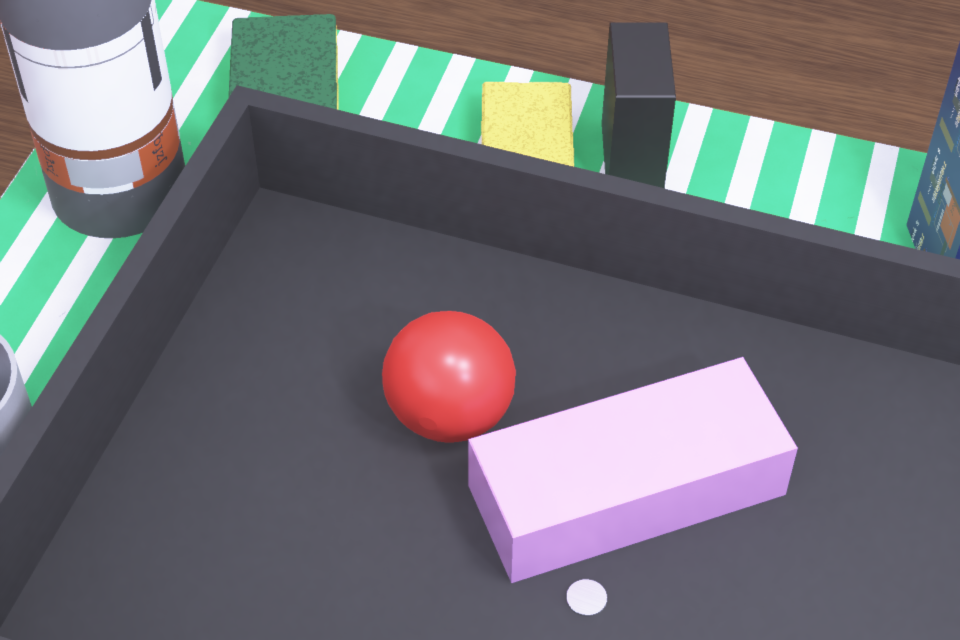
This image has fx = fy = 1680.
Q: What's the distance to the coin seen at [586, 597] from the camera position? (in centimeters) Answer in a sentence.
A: The coin seen at [586, 597] lies at roughly 88.7 centimetres from the camera.
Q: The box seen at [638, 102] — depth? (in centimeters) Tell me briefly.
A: The box seen at [638, 102] sits 101.5 centimetres from the camera.
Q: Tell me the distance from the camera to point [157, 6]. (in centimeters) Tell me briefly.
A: The photo places point [157, 6] at a depth of 119.9 centimetres.
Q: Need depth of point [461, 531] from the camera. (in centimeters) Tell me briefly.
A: The distance from the camera to point [461, 531] is 91.5 centimetres.
